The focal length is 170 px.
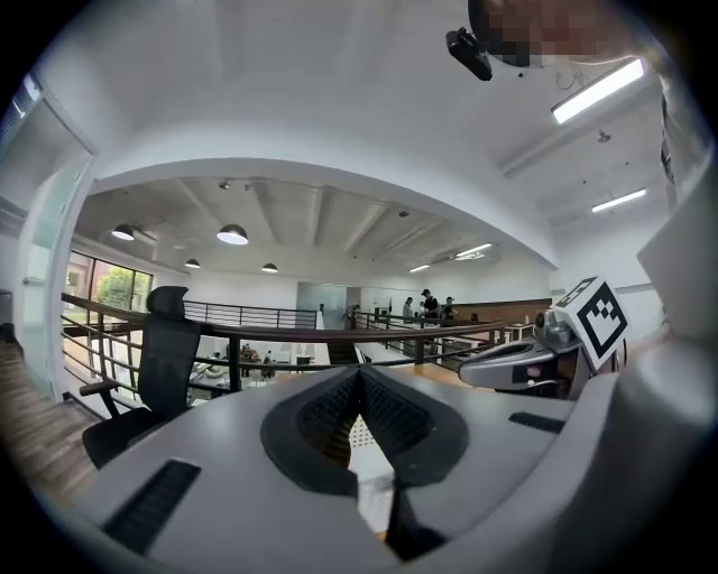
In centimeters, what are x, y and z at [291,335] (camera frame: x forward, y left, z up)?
(93.5, 38.5, -30.9)

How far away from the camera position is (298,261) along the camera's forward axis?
6.418 metres

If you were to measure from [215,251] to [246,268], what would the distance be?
1.542 m

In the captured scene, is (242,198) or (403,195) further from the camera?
(242,198)

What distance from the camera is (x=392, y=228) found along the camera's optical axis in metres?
4.834

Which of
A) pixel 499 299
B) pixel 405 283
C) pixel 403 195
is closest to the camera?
pixel 403 195

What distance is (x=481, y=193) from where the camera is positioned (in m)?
1.690

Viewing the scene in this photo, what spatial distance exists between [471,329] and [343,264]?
5889 millimetres

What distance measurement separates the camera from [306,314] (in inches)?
260.79

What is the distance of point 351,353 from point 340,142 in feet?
19.337

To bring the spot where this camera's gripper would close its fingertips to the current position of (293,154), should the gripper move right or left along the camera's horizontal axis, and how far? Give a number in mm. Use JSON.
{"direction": "left", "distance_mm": 476}

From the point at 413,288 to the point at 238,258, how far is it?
7.298 meters

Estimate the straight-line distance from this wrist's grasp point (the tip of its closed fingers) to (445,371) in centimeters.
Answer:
108.4

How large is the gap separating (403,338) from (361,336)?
311 millimetres

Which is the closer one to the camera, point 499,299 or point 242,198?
point 242,198

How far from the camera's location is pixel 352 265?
22.875 feet

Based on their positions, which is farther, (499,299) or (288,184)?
(499,299)

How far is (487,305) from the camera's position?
4.444 metres

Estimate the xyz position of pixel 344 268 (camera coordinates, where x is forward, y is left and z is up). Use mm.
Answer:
(6887, 474, 622)

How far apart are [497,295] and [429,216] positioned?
10.430 feet

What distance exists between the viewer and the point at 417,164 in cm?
139.6

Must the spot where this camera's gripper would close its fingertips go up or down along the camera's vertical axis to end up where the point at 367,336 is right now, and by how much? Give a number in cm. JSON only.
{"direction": "down", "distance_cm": 29.8}

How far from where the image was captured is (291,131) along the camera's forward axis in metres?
1.056

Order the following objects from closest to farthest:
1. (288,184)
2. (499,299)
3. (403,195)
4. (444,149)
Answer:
1. (403,195)
2. (444,149)
3. (288,184)
4. (499,299)

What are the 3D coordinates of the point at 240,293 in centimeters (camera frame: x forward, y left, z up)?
(581.5, 449.8, -37.5)

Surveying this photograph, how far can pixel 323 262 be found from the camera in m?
6.687

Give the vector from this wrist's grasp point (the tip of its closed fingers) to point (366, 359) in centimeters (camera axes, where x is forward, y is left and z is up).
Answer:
(515.1, -31.4, -244.2)
